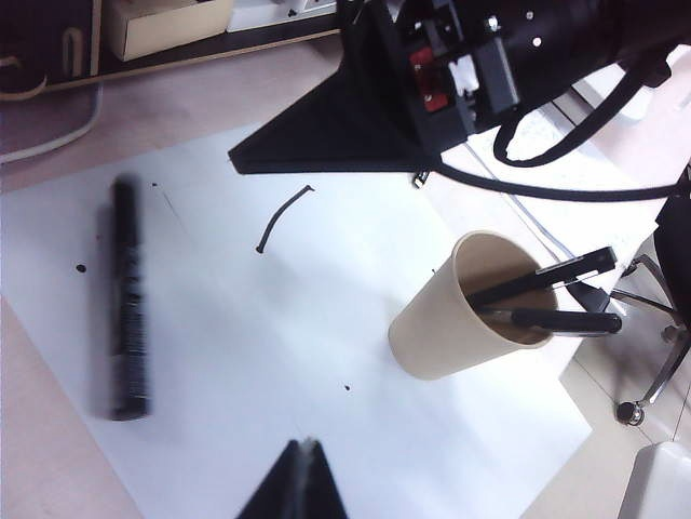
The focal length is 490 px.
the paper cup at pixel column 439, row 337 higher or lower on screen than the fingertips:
higher
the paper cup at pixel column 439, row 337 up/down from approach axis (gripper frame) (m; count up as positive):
-0.10
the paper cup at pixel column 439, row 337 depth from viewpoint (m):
0.29
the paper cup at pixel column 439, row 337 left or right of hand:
right
